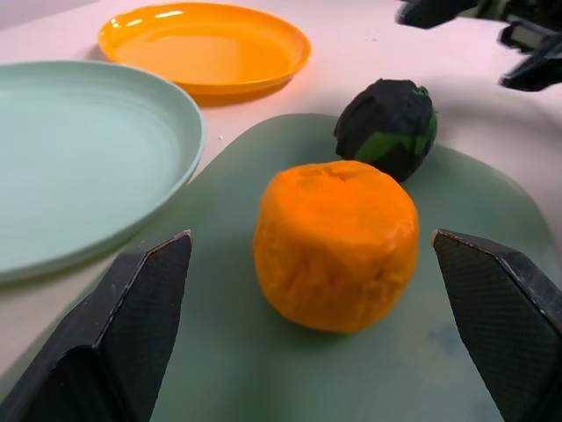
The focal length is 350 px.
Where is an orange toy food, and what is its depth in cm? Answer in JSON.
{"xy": [335, 244], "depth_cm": 11.2}
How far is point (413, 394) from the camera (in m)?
0.134
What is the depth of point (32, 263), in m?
0.136
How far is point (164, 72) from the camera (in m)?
0.304
